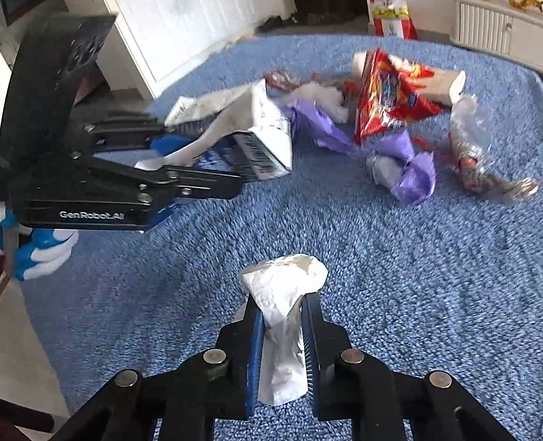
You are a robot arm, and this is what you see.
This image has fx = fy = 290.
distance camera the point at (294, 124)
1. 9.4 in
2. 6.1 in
1.
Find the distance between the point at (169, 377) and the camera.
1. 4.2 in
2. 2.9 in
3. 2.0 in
2.
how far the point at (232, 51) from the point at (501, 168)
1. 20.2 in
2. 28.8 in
1.
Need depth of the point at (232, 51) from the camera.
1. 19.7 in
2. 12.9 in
1.
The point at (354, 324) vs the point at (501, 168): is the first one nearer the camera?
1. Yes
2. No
1.
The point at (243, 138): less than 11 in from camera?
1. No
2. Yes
2.
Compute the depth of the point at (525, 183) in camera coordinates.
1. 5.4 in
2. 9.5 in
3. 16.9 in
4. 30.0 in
1.
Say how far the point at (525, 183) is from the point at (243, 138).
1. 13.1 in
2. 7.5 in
2.
